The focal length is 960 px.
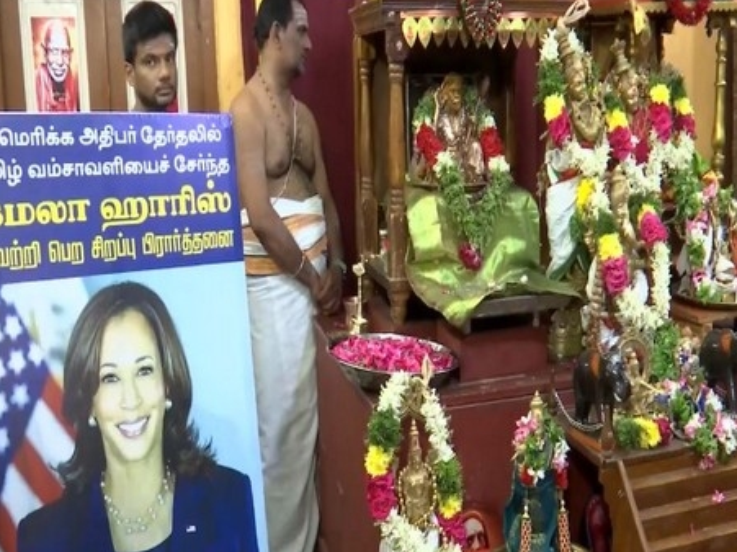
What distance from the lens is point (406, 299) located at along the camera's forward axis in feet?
11.2

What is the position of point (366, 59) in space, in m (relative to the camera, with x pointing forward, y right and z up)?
(3.69, -0.01, 0.82)

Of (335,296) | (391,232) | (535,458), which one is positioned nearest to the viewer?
(535,458)

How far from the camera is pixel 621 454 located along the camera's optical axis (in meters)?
2.70

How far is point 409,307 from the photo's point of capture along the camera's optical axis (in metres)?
3.56

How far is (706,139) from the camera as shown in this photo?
4.41 m

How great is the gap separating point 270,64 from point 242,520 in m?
1.77

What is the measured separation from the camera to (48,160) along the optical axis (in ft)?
8.64

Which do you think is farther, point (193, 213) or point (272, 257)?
point (272, 257)

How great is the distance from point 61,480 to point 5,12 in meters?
1.97

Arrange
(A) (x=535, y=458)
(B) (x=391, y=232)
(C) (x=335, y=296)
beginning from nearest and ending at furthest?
(A) (x=535, y=458) → (B) (x=391, y=232) → (C) (x=335, y=296)

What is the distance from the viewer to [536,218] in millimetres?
3460

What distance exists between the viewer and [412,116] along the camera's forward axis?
3.70 m

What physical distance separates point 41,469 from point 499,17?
200 centimetres

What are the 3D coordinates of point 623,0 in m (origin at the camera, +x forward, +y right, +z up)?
(3.37, 0.89, 0.96)

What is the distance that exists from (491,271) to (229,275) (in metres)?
0.95

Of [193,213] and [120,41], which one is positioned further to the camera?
[120,41]

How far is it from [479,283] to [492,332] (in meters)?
0.19

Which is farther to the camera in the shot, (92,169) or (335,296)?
(335,296)

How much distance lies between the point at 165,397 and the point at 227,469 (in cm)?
31

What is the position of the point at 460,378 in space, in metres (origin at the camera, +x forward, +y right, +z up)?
(3.18, 0.30, -0.34)

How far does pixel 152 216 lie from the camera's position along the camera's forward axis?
110 inches

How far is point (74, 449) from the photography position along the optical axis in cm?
267
